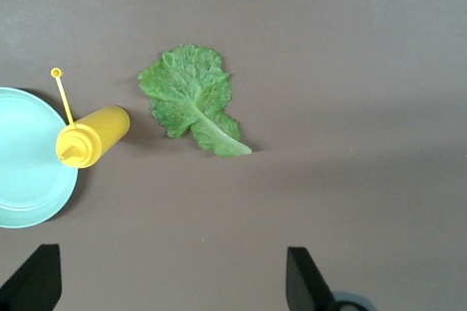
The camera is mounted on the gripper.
**Question:** In pixel coordinates with the origin at the top-left and y increasing downward, which has the larger y value: the leaf or the yellow squeeze bottle at (88, 138)?
A) the leaf B) the yellow squeeze bottle
**Answer:** B) the yellow squeeze bottle

**Question:** Would the yellow squeeze bottle at (88, 138) survive a crop that discards the left half of the image?
A) no B) yes
**Answer:** A) no

**Question:** If y increases upward from the bottom of the image, is the y of the leaf minus the y of the yellow squeeze bottle at (88, 138) negative or positive?
A) negative B) positive
**Answer:** B) positive

**Question:** In the camera image, is it false that the yellow squeeze bottle at (88, 138) isn't on the leaf's right?
A) yes B) no
**Answer:** B) no

